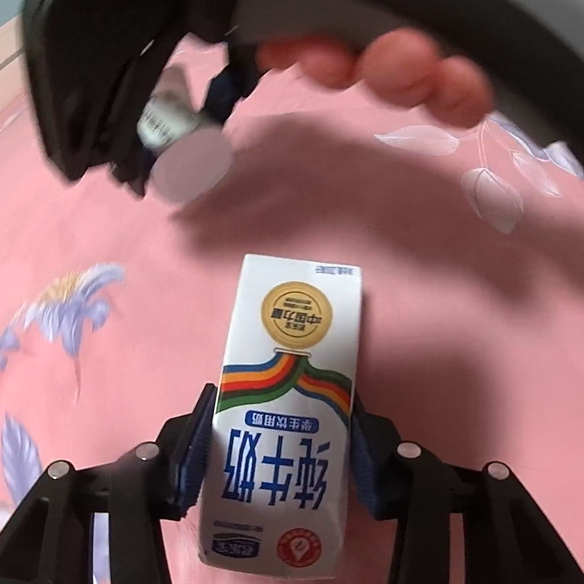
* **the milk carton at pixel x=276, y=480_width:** 4.6 cm.
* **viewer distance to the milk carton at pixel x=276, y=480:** 9.1 cm.
